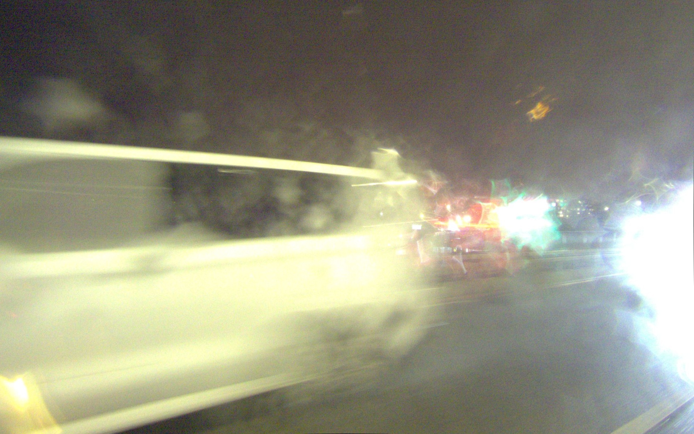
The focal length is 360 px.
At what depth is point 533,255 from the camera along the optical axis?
953 centimetres

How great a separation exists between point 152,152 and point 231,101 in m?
0.63

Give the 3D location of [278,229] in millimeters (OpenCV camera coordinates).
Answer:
(-526, 71, 2623)

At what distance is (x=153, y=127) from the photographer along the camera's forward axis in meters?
2.31

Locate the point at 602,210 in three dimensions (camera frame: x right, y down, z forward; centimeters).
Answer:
(3469, -124, 4876)

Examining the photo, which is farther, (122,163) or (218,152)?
(218,152)

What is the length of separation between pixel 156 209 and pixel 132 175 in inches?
14.1

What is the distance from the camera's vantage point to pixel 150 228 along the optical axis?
2454 millimetres

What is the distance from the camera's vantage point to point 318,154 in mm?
2873

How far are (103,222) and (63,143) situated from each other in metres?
0.51

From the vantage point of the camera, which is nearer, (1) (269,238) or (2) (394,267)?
(1) (269,238)

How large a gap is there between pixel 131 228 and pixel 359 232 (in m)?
1.68

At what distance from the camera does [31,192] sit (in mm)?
1989

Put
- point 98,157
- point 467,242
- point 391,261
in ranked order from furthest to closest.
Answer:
point 467,242
point 391,261
point 98,157

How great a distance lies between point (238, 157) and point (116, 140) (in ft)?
2.47

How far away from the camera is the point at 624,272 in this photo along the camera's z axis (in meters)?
11.2

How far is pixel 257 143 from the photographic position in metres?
2.58

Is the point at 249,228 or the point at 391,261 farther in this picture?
the point at 391,261

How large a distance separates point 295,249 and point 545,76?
74.6 inches

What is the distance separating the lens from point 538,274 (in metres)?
9.57

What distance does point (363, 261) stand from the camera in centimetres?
298

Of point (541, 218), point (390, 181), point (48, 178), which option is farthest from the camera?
point (541, 218)

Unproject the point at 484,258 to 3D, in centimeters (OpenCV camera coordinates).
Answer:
(316, 87, 834)
